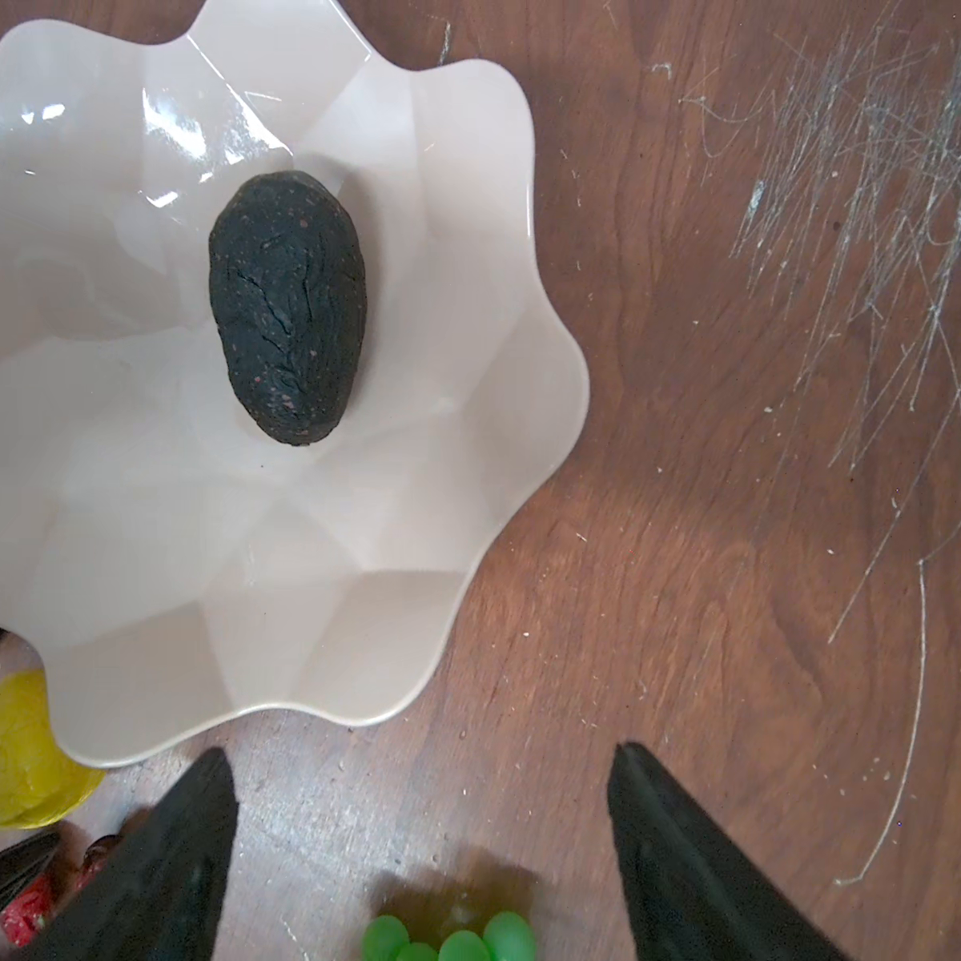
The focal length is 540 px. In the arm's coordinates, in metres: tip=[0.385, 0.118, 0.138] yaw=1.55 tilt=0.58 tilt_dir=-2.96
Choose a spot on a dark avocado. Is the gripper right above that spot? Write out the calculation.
Dark avocado: pixel (292, 307)
Spot straight below the gripper: (460, 632)
Gap right in the picture ≈ -0.052 m
Gap up in the picture ≈ 0.109 m
Picture right, in the arm's axes = (cos(yaw), sin(yaw)) = (cos(1.55), sin(1.55)) = (0.021, 1.000)
Picture up, in the arm's axes = (-sin(yaw), cos(yaw)) = (-1.000, 0.021)
Move = gap right × picture right + gap up × picture up = -0.052 × (0.021, 1.000) + 0.109 × (-1.000, 0.021) = (-0.110, -0.050) m
Target = tip + move = (0.385, 0.118) + (-0.110, -0.050) = (0.275, 0.068) m
Distance to move = √((-0.110)² + (-0.050)²) = 0.121 m
Lined up (within 0.02 m)? 0.121 ≥ 0.02, so no
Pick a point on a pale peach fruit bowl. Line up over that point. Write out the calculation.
Pale peach fruit bowl: pixel (150, 542)
Spot straight below the gripper: (460, 632)
Gap right in the picture ≈ -0.126 m
Gap up in the picture ≈ 0.035 m
Picture right, in the arm's axes = (cos(yaw), sin(yaw)) = (cos(1.55), sin(1.55)) = (0.021, 1.000)
Picture up, in the arm's axes = (-sin(yaw), cos(yaw)) = (-1.000, 0.021)
Move = gap right × picture right + gap up × picture up = -0.126 × (0.021, 1.000) + 0.035 × (-1.000, 0.021) = (-0.038, -0.125) m
Target = tip + move = (0.385, 0.118) + (-0.038, -0.125) = (0.347, -0.007) m
Distance to move = √((-0.038)² + (-0.125)²) = 0.131 m
Lined up before the move (within 0.02 m)? 0.131 ≥ 0.02, so no
